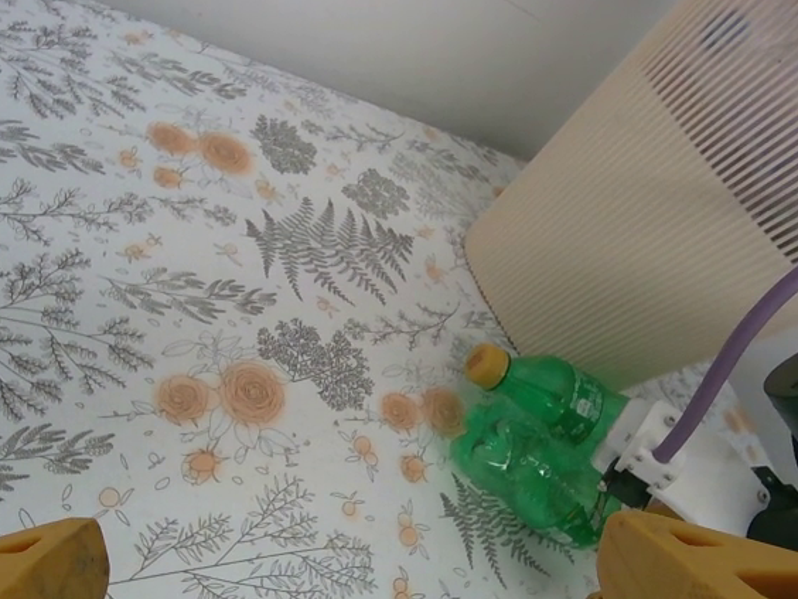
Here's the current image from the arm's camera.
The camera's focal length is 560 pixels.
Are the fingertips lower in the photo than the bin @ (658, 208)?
Yes.
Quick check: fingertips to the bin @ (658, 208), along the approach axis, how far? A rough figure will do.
Approx. 0.29 metres.
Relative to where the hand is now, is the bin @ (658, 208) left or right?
I'm going with right.
